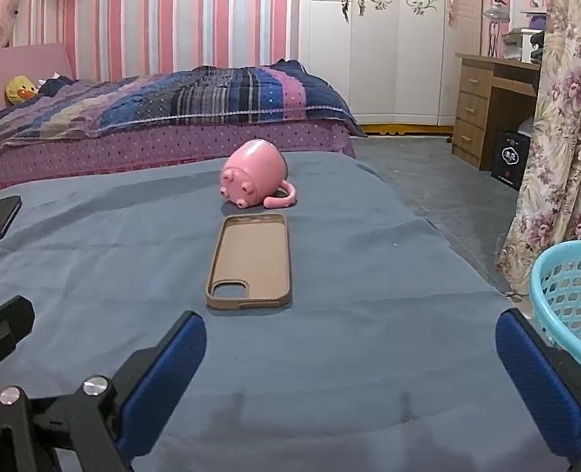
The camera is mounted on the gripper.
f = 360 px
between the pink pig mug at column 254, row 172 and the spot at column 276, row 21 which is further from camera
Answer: Looks like the spot at column 276, row 21.
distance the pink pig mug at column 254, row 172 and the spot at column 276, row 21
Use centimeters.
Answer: Estimated: 294.3 cm.
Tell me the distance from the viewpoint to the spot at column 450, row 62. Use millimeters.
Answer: I'd say 2455 mm.
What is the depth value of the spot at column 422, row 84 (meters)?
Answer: It's 2.542 m away.
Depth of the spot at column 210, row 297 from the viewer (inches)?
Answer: 11.5 in or so.
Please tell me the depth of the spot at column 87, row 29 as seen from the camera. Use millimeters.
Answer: Maybe 2535 mm.
